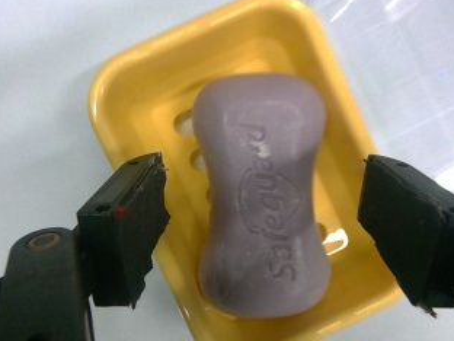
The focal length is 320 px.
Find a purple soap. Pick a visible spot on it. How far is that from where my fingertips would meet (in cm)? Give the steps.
Where the fingertips would meet: pixel (261, 187), depth ≈ 11.4 cm
Purple soap: pixel (258, 111), depth ≈ 10.5 cm
Ahead = object depth − fingertip depth = 10.5 − 11.4 = -0.9 cm
Right of the fingertips ≈ -0.2 cm
Down from the fingertips ≈ -2.6 cm
Total distance = √(ahead² + right² + down²) = √((-0.9)² + (-0.2)² + (-2.6)²) = 2.8 cm
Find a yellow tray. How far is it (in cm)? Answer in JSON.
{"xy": [258, 37], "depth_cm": 13.1}
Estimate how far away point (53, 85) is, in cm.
14.8
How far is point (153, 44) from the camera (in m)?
0.113
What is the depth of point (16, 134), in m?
0.149
